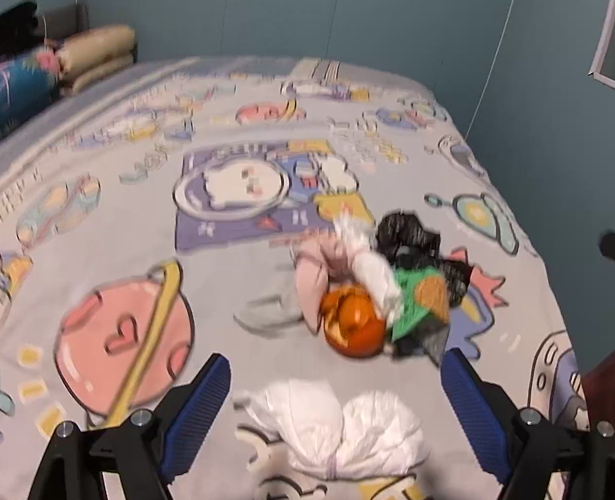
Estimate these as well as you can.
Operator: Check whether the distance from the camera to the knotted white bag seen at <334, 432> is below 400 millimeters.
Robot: Yes
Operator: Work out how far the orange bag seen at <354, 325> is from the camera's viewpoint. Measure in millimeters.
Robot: I'd say 231 millimeters.
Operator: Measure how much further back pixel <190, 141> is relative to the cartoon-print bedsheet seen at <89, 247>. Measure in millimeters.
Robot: Roughly 200 millimeters.
